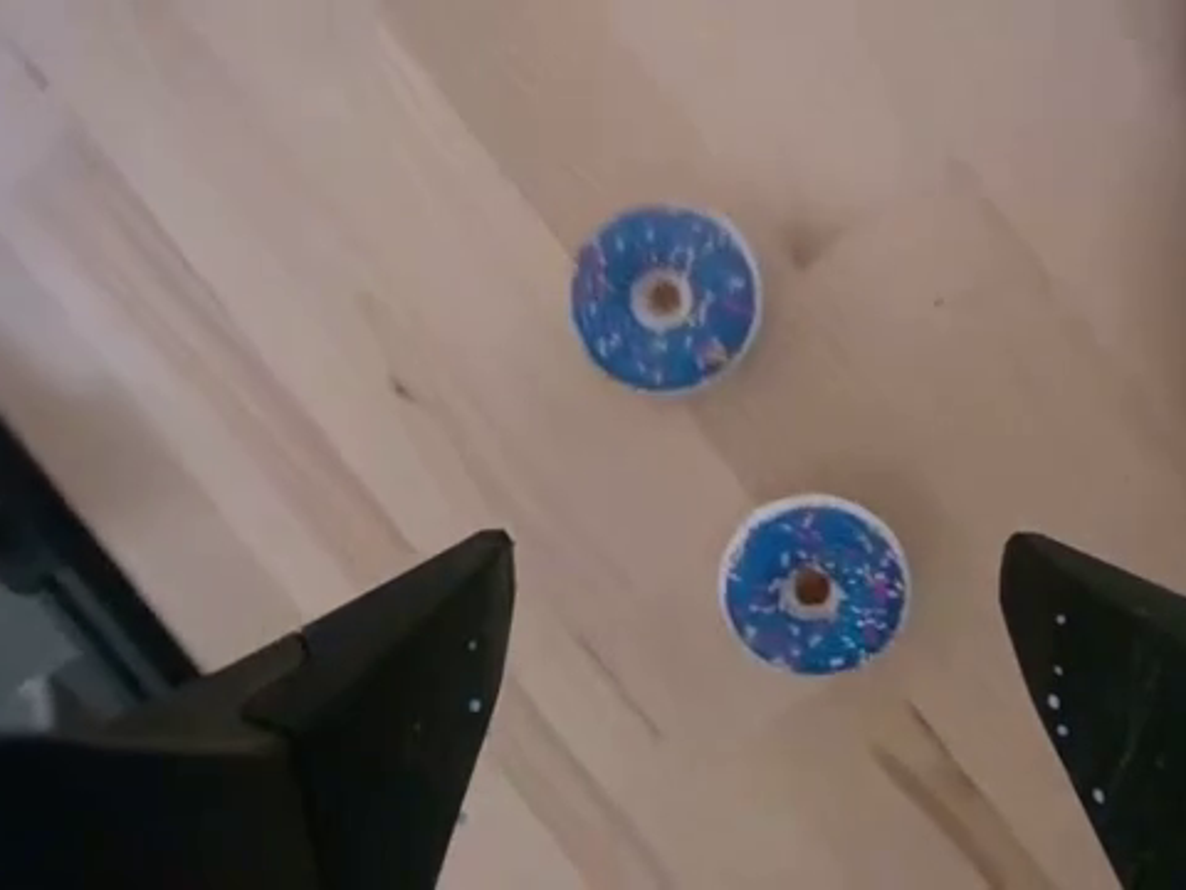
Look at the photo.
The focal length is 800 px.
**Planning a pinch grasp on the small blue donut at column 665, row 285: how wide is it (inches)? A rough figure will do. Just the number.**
2

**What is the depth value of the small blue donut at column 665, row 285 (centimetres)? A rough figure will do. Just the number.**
19

